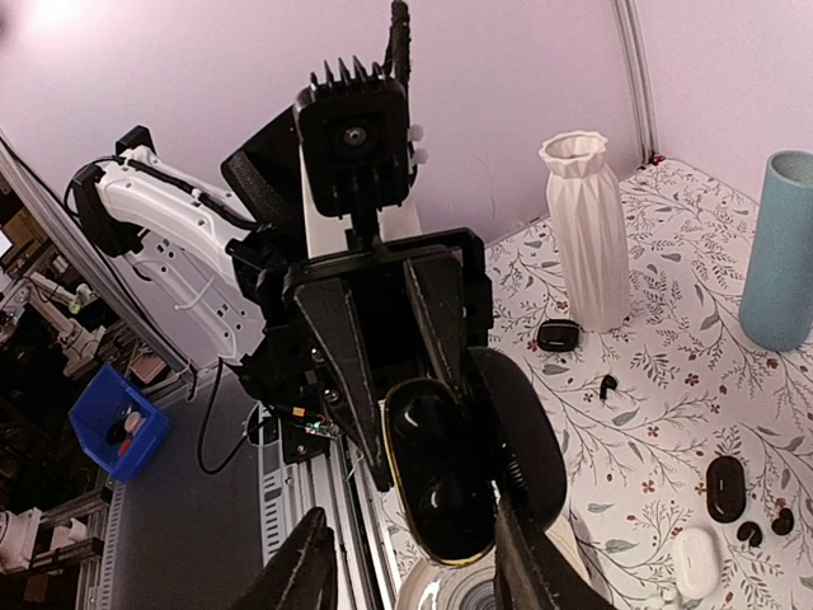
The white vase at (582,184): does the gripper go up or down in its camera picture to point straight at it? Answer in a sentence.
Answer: To point right at the white vase, the image-frame shift for the gripper is up.
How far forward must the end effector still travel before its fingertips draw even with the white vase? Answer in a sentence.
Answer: The forward distance from the fingertips along the gripper's axis to the white vase is 331 millimeters.
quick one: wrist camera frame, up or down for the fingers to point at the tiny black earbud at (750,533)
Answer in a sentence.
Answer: To face the tiny black earbud at (750,533) head-on, the arm should shift in its camera frame down.
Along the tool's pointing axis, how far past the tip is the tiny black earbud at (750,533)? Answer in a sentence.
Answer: The along-axis distance from the fingertips to the tiny black earbud at (750,533) works out to 90 millimeters.
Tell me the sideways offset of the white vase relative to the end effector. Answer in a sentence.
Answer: Measured left/right from the fingertips, the white vase sits 167 millimeters right.
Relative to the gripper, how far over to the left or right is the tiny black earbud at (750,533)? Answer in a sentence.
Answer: Taken left-right from the claw, the tiny black earbud at (750,533) is located 309 millimeters right.
